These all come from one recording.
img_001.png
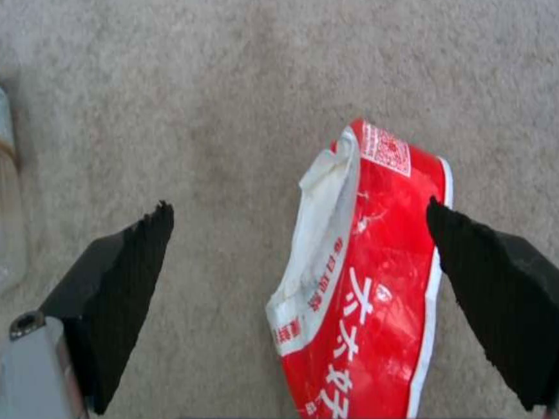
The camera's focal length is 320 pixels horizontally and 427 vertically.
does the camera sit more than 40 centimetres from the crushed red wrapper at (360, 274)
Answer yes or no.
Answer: No.
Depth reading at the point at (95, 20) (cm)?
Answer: 30.8 centimetres.
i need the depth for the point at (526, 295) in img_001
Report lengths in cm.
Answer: 8.0 centimetres.
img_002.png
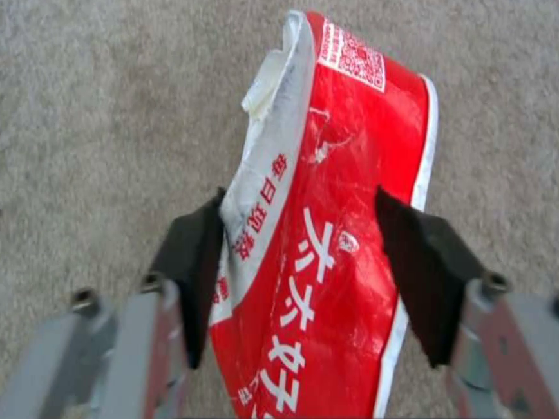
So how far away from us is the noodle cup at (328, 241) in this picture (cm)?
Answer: 14.9 centimetres.
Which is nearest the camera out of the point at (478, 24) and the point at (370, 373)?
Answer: The point at (370, 373).
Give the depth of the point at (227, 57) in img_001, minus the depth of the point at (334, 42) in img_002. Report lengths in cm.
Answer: 12.3 centimetres.
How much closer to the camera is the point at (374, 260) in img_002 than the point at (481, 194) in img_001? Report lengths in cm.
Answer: 7.9 centimetres.
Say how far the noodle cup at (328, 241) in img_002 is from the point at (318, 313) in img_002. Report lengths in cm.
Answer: 2.6 centimetres.
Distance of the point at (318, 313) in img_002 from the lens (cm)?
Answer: 14.1 centimetres.
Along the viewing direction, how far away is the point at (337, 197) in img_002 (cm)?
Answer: 15.3 centimetres.
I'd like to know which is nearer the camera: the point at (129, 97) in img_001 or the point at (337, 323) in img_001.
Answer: The point at (337, 323) in img_001.
